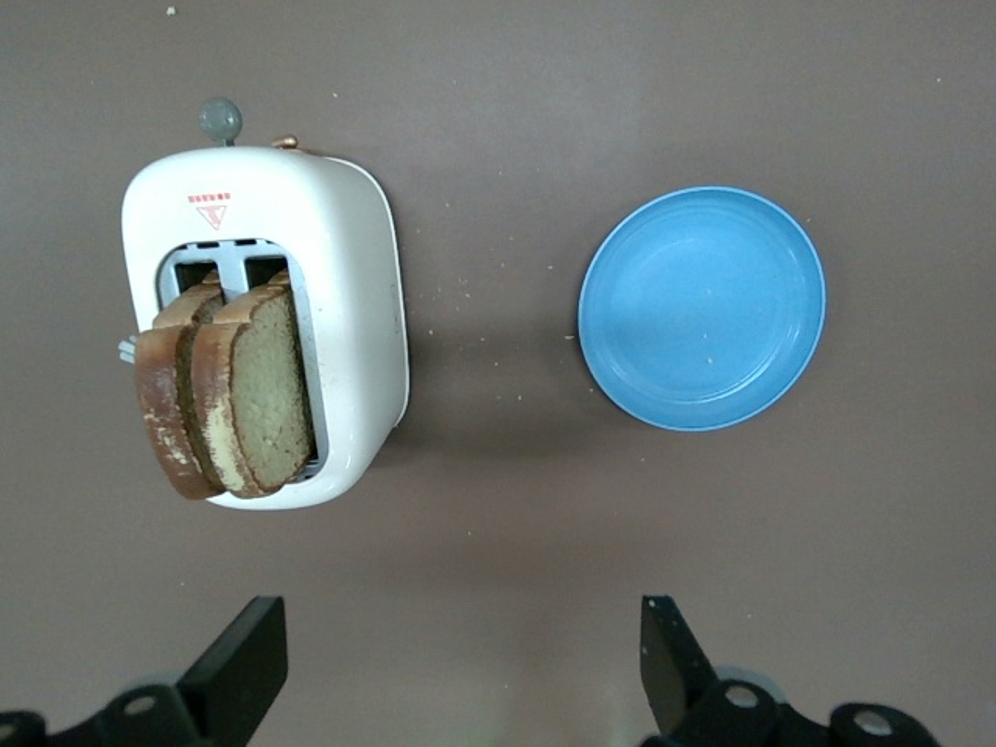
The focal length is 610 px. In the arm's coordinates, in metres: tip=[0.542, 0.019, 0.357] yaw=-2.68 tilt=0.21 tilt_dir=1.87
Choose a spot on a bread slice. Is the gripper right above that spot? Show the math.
Bread slice: at (246, 377)
Going straight down, the gripper lands at: (504, 327)
Gap right in the picture ≈ -0.124 m
Gap up in the picture ≈ 0.023 m, after correcting for the viewing angle (in raw pixels, the point is below the landing spot)
Picture right, in the arm's axes = (cos(yaw), sin(yaw)) = (cos(-2.68), sin(-2.68)) = (-0.895, -0.445)
Picture up, in the arm's axes = (-sin(yaw), cos(yaw)) = (0.445, -0.895)
Move = gap right × picture right + gap up × picture up = -0.124 × (-0.895, -0.445) + 0.023 × (0.445, -0.895) = (0.121, 0.035) m
Target = tip + move = (0.542, 0.019) + (0.121, 0.035) = (0.663, 0.054) m
Distance to move = √(0.121² + 0.035²) = 0.126 m
Lined up (within 0.02 m)? 0.126 ≥ 0.02, so no
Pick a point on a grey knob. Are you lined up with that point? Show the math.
Grey knob: at (220, 112)
Going straight down, the gripper lands at: (504, 327)
Gap right in the picture ≈ -0.153 m
Gap up in the picture ≈ 0.155 m
Picture right, in the arm's axes = (cos(yaw), sin(yaw)) = (cos(-2.68), sin(-2.68)) = (-0.895, -0.445)
Picture up, in the arm's axes = (-sin(yaw), cos(yaw)) = (0.445, -0.895)
Move = gap right × picture right + gap up × picture up = -0.153 × (-0.895, -0.445) + 0.155 × (0.445, -0.895) = (0.206, -0.071) m
Target = tip + move = (0.542, 0.019) + (0.206, -0.071) = (0.748, -0.052) m
Distance to move = √(0.206² + (-0.071)²) = 0.218 m
Lined up (within 0.02 m)? 0.218 ≥ 0.02, so no
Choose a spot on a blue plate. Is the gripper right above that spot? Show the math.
Blue plate: at (704, 294)
Going straight down, the gripper lands at: (504, 327)
Gap right in the picture ≈ 0.165 m
Gap up in the picture ≈ 0.025 m
Picture right, in the arm's axes = (cos(yaw), sin(yaw)) = (cos(-2.68), sin(-2.68)) = (-0.895, -0.445)
Picture up, in the arm's axes = (-sin(yaw), cos(yaw)) = (0.445, -0.895)
Move = gap right × picture right + gap up × picture up = 0.165 × (-0.895, -0.445) + 0.025 × (0.445, -0.895) = (-0.137, -0.096) m
Target = tip + move = (0.542, 0.019) + (-0.137, -0.096) = (0.405, -0.077) m
Distance to move = √((-0.137)² + (-0.096)²) = 0.167 m
Lined up (within 0.02 m)? 0.167 ≥ 0.02, so no
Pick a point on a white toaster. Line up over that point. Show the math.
White toaster: at (240, 210)
Going straight down, the gripper lands at: (504, 327)
Gap right in the picture ≈ -0.140 m
Gap up in the picture ≈ 0.102 m
Picture right, in the arm's axes = (cos(yaw), sin(yaw)) = (cos(-2.68), sin(-2.68)) = (-0.895, -0.445)
Picture up, in the arm's axes = (-sin(yaw), cos(yaw)) = (0.445, -0.895)
Move = gap right × picture right + gap up × picture up = -0.140 × (-0.895, -0.445) + 0.102 × (0.445, -0.895) = (0.171, -0.029) m
Target = tip + move = (0.542, 0.019) + (0.171, -0.029) = (0.713, -0.010) m
Distance to move = √(0.171² + (-0.029)²) = 0.173 m
Lined up to begin with (within 0.02 m)? 0.173 ≥ 0.02, so no
